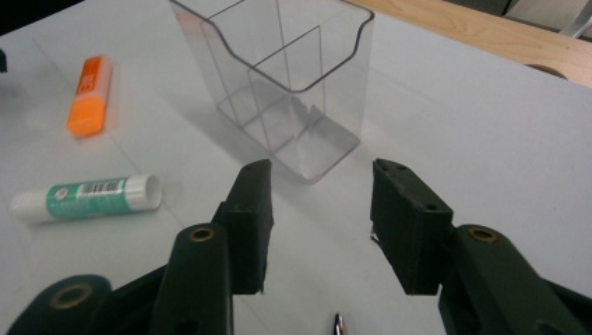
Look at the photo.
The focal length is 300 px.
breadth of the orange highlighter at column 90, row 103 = 3.2 centimeters
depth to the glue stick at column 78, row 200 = 20.6 centimeters
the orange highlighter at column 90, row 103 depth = 27.5 centimeters
